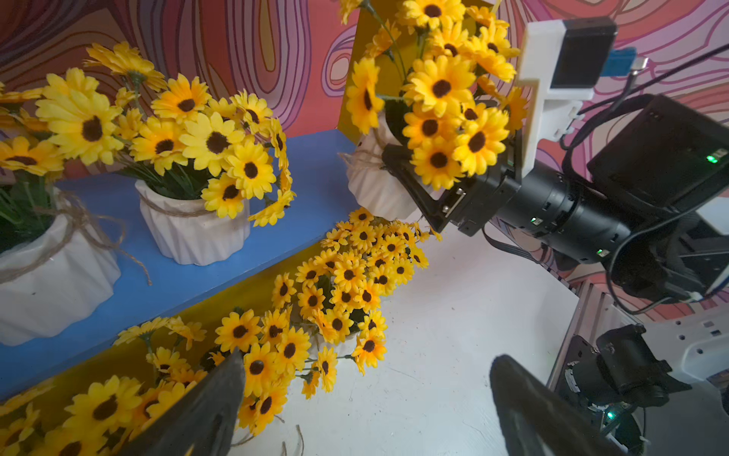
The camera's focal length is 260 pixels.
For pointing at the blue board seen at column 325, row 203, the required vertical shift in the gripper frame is down.
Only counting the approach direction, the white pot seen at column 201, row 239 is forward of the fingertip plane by 144 millimeters.
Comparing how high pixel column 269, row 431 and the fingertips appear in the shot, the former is lower.
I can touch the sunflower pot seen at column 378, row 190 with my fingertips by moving 12 millimeters to the right, 2 millimeters up and 176 millimeters forward.
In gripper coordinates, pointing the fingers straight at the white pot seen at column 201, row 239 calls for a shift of 153 millimeters to the left and 31 millimeters down.
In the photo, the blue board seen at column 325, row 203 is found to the left of the gripper.
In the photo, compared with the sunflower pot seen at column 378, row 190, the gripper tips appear lower.
